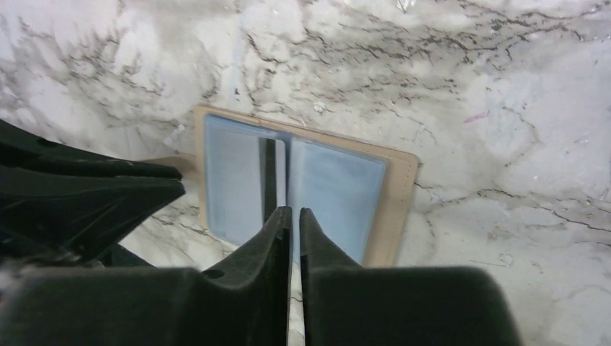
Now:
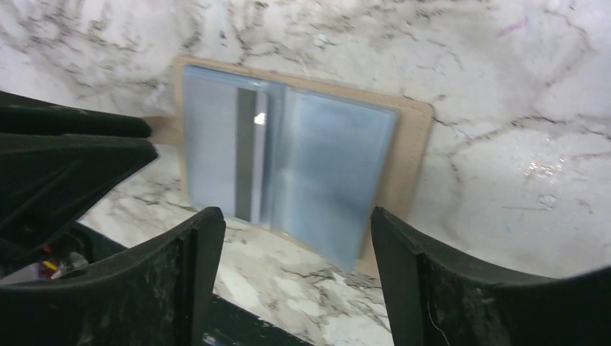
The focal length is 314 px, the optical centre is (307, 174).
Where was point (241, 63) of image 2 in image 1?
[252, 116]
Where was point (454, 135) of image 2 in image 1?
[429, 197]
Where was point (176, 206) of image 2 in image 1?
[189, 228]
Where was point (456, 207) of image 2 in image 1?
[430, 256]
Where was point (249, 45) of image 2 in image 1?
[259, 102]
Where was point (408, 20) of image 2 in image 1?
[392, 100]
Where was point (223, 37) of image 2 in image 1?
[236, 93]
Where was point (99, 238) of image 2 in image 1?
[118, 248]
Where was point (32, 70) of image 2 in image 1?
[68, 99]
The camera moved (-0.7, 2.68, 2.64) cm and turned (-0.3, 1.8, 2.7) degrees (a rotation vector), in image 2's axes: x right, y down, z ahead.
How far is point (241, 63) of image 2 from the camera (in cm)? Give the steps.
Match in image 1: (252, 116)
Lens distortion: small
Without the rotation = (252, 116) rotated by (0.3, -1.8, -2.7) degrees = (239, 117)
Shift in y = 117 - 63 = 54 px
Pixels from centre = 117 - 174 = -57 px
Depth = (focal length × move down - pixels from centre × move ahead) / shift = (314 × 2.68 - (-57) × 2.64) / 54 = (841.52 - (-150.48)) / 54 = 992 / 54 = 18.4 cm
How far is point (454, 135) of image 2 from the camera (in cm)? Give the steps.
Match in image 1: (429, 197)
Lens distortion: small
Without the rotation = (429, 197) rotated by (0.3, -1.8, -2.7) degrees = (419, 190)
Shift in y = 190 - 135 = 55 px
Pixels from centre = 190 - 174 = 16 px
Depth = (focal length × move down - pixels from centre × move ahead) / shift = (314 × 2.68 - 16 × 2.64) / 55 = (841.52 - 42.24) / 55 = 799.28 / 55 = 14.5 cm
